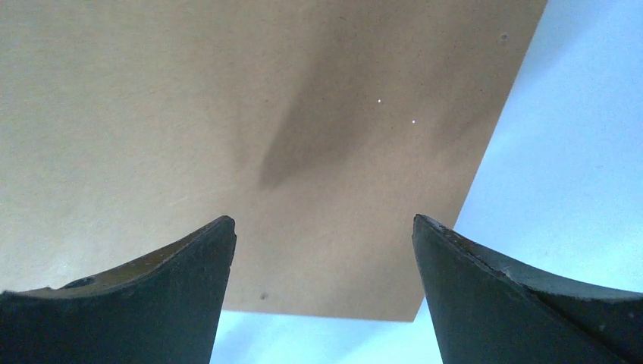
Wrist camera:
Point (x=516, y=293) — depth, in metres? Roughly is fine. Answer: 0.07 m, roughly.
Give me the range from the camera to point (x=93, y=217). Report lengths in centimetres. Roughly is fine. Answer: About 16 cm.
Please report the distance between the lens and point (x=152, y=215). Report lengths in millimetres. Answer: 168 mm.
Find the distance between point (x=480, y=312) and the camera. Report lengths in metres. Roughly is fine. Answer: Looks like 0.08 m.
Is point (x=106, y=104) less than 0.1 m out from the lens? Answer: No.
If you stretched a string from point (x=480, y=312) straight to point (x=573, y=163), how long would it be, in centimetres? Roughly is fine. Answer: My estimate is 15 cm.
